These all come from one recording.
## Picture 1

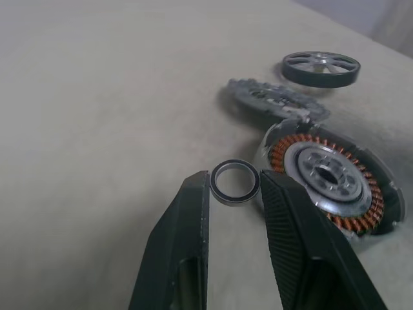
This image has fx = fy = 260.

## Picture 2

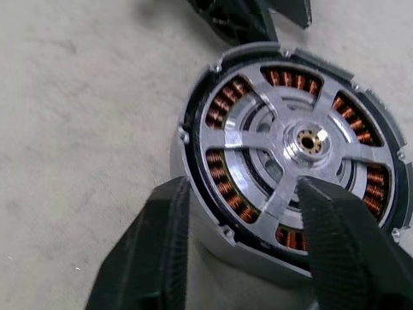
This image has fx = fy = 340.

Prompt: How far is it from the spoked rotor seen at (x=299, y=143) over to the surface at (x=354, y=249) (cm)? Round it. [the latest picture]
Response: Around 6 centimetres.

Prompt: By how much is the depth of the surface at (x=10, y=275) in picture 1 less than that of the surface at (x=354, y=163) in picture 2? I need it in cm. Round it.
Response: 4 centimetres.

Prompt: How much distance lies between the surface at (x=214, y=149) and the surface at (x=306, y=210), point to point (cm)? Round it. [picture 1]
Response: Around 9 centimetres.

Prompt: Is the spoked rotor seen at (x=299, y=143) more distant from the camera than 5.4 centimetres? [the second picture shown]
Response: Yes.

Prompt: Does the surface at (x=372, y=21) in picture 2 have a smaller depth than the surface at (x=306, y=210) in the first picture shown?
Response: No.

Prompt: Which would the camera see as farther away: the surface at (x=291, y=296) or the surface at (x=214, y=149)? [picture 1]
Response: The surface at (x=214, y=149).

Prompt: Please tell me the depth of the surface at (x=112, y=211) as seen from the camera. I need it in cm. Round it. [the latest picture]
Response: Around 12 centimetres.

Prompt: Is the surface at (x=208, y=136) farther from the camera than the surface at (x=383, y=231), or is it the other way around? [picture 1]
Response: The surface at (x=208, y=136).

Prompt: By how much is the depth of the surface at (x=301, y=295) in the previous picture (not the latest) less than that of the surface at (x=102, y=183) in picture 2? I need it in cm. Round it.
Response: 7 centimetres.

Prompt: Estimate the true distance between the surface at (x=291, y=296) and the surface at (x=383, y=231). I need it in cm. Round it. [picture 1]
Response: Around 8 centimetres.

